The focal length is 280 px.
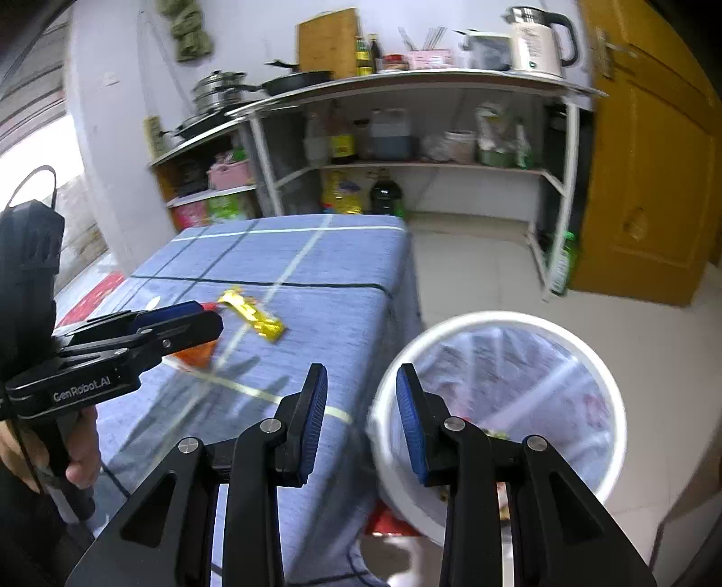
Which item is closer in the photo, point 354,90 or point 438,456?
point 438,456

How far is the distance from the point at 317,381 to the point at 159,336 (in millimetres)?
93

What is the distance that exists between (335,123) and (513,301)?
958 mm

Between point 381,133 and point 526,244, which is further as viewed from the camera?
point 526,244

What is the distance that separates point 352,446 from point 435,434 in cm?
15.2

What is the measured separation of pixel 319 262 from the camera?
1.239 ft

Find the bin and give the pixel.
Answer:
(605, 389)

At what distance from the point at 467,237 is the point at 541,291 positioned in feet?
1.496

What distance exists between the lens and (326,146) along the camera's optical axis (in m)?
1.028

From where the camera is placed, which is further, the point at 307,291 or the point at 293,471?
the point at 307,291

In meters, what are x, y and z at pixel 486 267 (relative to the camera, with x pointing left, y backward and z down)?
(-0.505, -1.017, -0.141)

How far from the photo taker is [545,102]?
68.4 centimetres

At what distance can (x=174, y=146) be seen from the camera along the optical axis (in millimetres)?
1026

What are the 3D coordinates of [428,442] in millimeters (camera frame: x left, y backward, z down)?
(-20, -72, 41)

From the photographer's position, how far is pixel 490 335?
28.1 centimetres

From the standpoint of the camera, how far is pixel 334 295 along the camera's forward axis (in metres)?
0.314

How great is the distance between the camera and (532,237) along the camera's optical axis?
3.421 feet

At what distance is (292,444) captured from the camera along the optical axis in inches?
2.79
